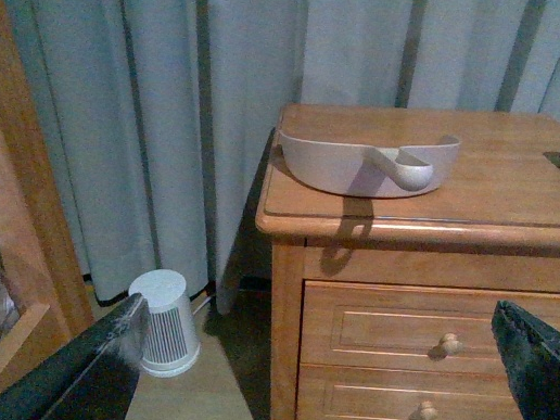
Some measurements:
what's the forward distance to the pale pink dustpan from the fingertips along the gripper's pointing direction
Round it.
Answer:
35 cm in the pointing direction.
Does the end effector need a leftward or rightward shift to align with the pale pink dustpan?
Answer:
That's right.
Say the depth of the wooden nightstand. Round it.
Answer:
Maybe 51 cm.
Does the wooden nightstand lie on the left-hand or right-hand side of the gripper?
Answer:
Pretty sure it's right.
